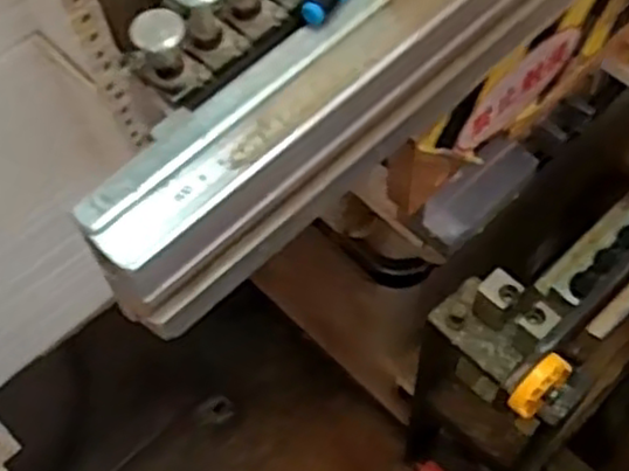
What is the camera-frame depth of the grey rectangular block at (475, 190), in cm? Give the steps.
Opposite edges: (427, 241), (525, 147)
Real span across the line of sight ≈ 9.6 cm
Span in pixels = √((525 - 427)² + (241 - 147)²) = 136 px
Focal length ≈ 810 px
Distance from the camera = focal length · real span / span in pixels = 810 · 9.6 / 136 = 57.2 cm
